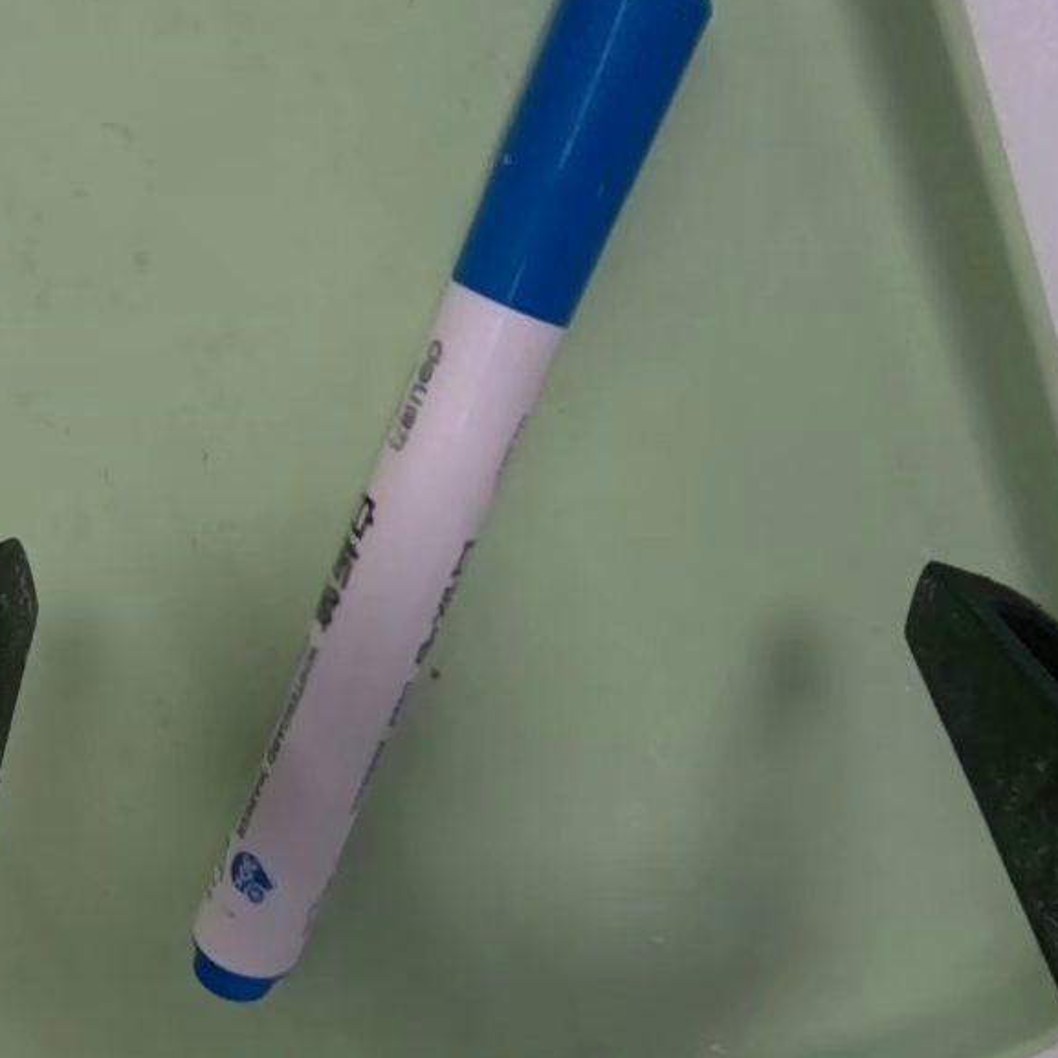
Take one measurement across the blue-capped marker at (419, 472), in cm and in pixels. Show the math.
Physical size ≈ 1.5 cm
Endpoints: (379, 455), (488, 502)
Size in pixels = √((488 - 379)² + (502 - 455)²) = 119 px
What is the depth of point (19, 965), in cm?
18.8
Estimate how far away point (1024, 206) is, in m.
0.144
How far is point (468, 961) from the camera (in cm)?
18.3
